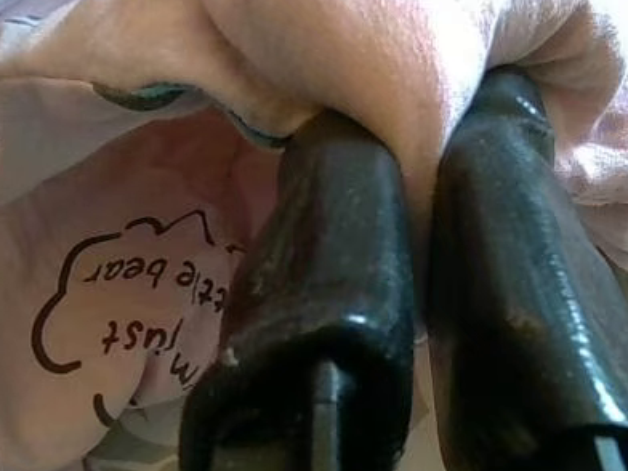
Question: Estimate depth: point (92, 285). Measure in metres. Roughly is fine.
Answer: 0.31

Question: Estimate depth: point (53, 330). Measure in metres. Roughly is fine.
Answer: 0.30

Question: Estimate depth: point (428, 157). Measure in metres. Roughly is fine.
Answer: 0.07

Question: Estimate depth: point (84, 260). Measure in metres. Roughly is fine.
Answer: 0.32

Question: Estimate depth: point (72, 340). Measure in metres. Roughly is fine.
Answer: 0.30

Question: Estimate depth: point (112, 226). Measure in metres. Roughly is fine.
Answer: 0.33

